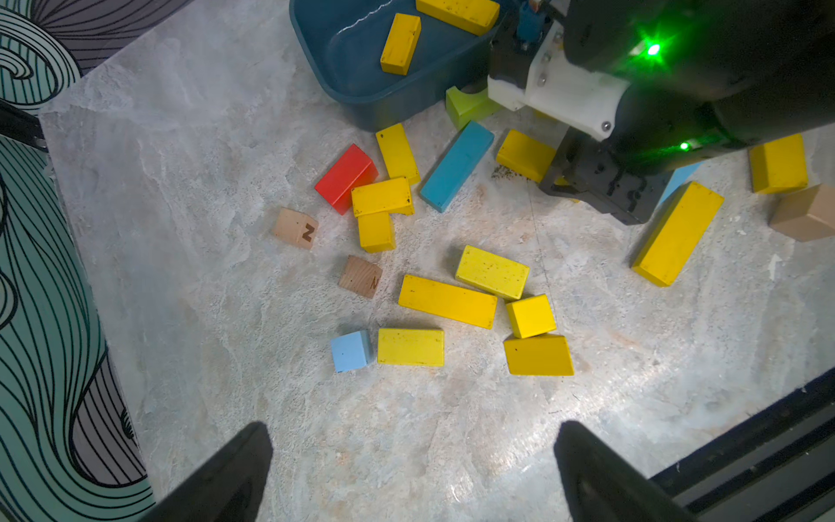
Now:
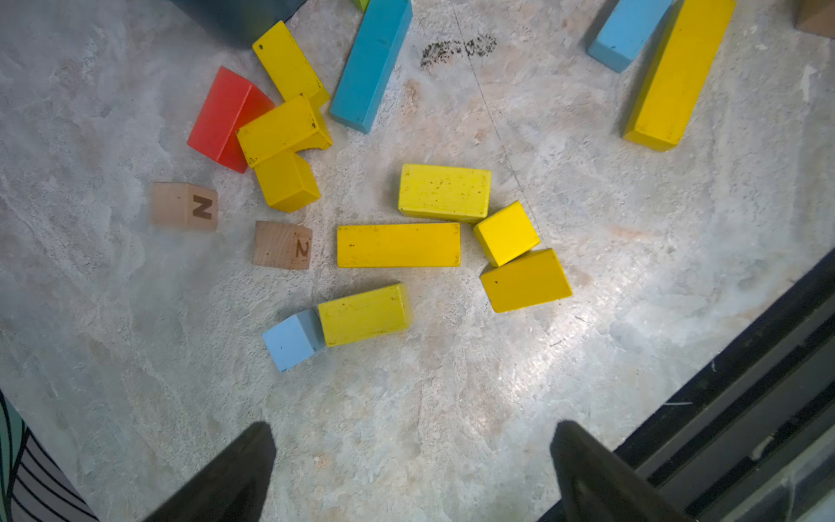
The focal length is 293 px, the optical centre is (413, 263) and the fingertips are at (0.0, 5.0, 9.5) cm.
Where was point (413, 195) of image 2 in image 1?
[469, 269]
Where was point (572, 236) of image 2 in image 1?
[581, 331]
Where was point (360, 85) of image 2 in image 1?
[445, 180]
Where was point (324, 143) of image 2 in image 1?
[409, 212]
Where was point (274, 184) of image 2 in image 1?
[369, 232]
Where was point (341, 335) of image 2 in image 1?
[391, 357]
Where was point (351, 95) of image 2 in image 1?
[437, 184]
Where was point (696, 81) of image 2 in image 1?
[690, 242]
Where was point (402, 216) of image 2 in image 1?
[453, 279]
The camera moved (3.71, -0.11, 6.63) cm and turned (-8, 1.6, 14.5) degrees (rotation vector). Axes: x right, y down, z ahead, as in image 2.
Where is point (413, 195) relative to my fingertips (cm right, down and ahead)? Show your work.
Same point in image 1: (469, 269)
Lens distortion: small
Without the rotation = (469, 269) rotated by (8, -1.6, -14.5) degrees = (456, 215)
Parallax in x = 456 - 413 = 43 px
Pixels from centre = 456 - 413 = 43 px
Depth = (focal length · move right - pixels from centre · move ahead) / parallax = (293 · 3.71 - 43 · 6.63) / 43 = (1087.03 - 285.09) / 43 = 801.94 / 43 = 18.6 cm
Right of the camera ≈ 0.0 cm
Down from the camera ≈ -4.0 cm
From the fingertips = (right, down, depth) - fingertips = (0.0, -4.0, 18.6) - (0.0, 5.0, 9.5) = (0.0, -9.0, 9.1) cm
Between the fingers? no
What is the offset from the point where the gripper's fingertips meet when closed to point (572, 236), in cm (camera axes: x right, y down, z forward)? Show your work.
Same point in image 1: (581, 331)
Lens distortion: small, but non-square pixels can throw off triangulation
Depth ≈ 20.8 cm
Right of the camera ≈ 11.4 cm
Down from the camera ≈ -1.8 cm
From the fingertips = (right, down, depth) - fingertips = (11.4, -1.8, 20.8) - (0.0, 5.0, 9.5) = (11.4, -6.8, 11.3) cm
Between the fingers? no
